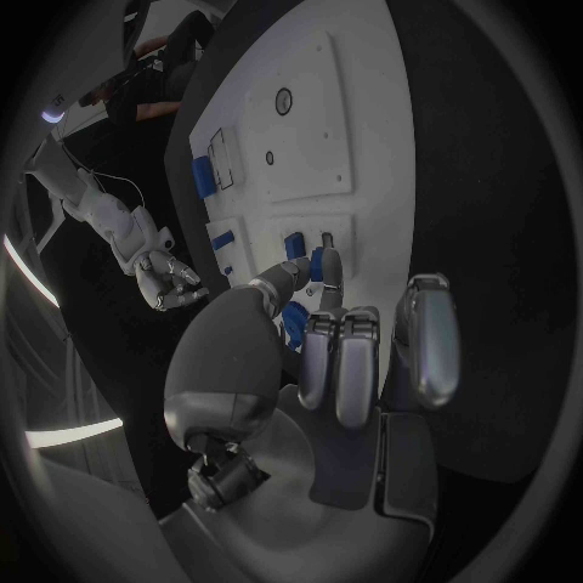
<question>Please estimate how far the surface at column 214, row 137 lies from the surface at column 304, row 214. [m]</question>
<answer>0.172 m</answer>
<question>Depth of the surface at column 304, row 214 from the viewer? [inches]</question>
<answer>6.7 in</answer>
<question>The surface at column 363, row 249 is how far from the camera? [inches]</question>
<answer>5.7 in</answer>
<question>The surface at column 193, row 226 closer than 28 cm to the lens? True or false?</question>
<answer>False</answer>
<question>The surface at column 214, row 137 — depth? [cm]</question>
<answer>18.7 cm</answer>
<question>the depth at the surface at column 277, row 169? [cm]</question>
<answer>16.0 cm</answer>
